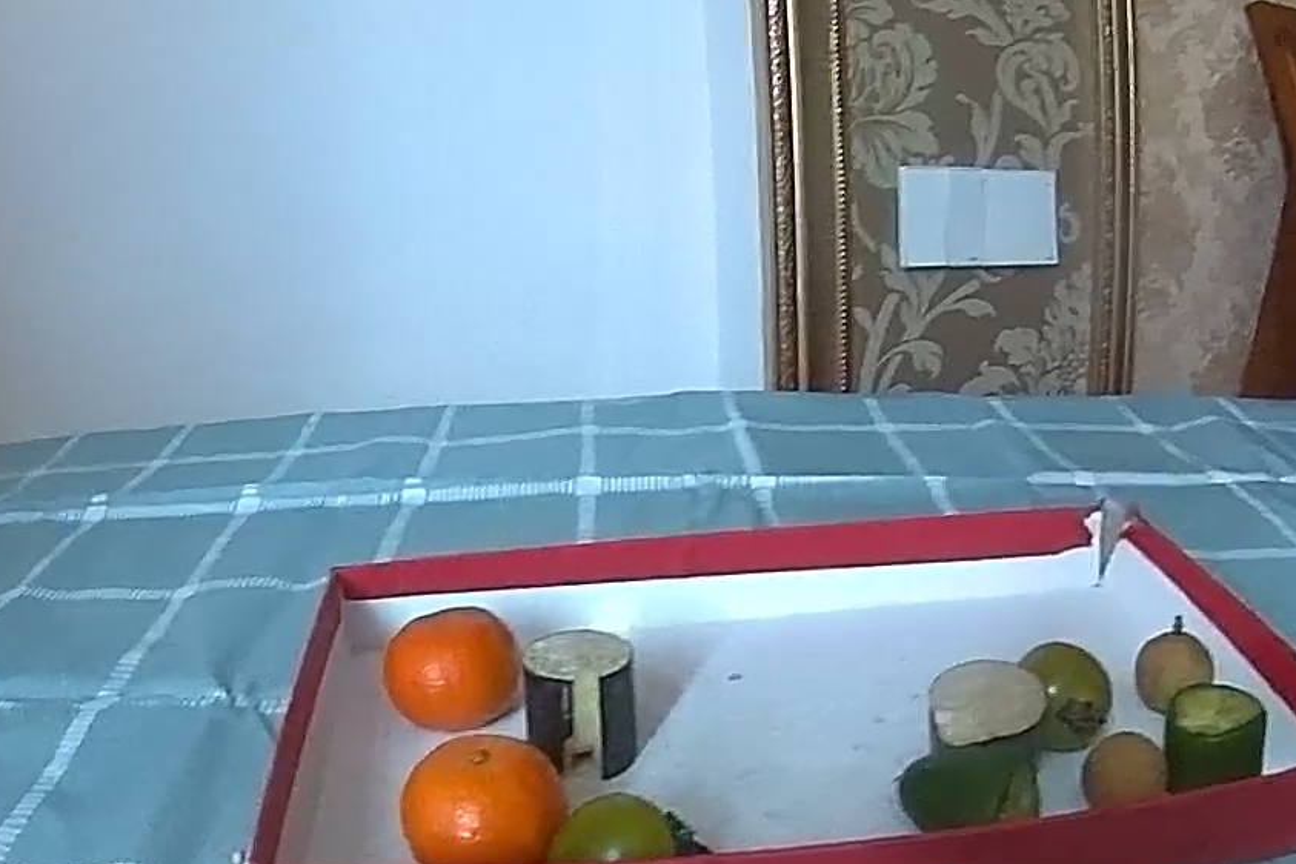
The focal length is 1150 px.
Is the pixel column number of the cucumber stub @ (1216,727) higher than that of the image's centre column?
yes
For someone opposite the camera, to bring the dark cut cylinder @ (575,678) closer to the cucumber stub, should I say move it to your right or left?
left
